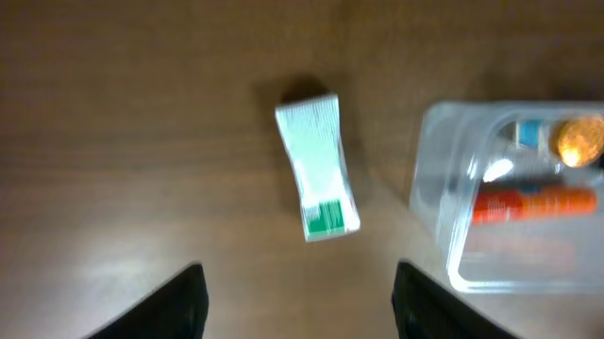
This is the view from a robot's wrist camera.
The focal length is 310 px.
1. from the fingertips to the orange tube, what's the x, y, z offset in cm? axes are x right, y down, z forward.
(18.7, -0.1, 18.6)
